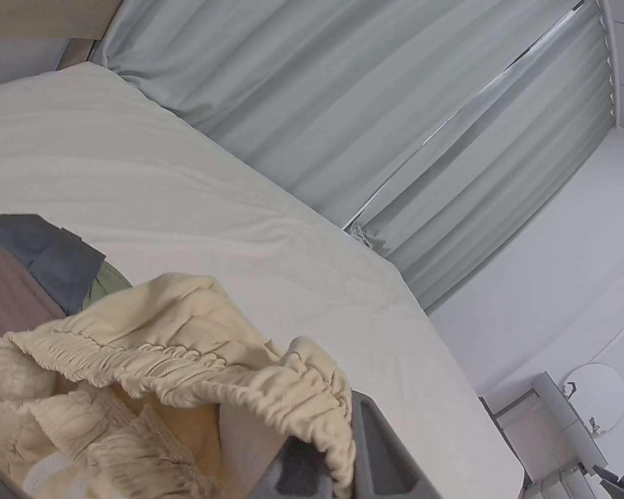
Of the spot at pixel (x=350, y=269) and the spot at pixel (x=505, y=343), the one sitting further away is the spot at pixel (x=505, y=343).
The distance between the lens and the spot at pixel (x=320, y=194) is 1.31 metres.
Comparing how far the spot at pixel (x=287, y=161) and the spot at pixel (x=280, y=45) are from the camera, the nearer is the spot at pixel (x=280, y=45).
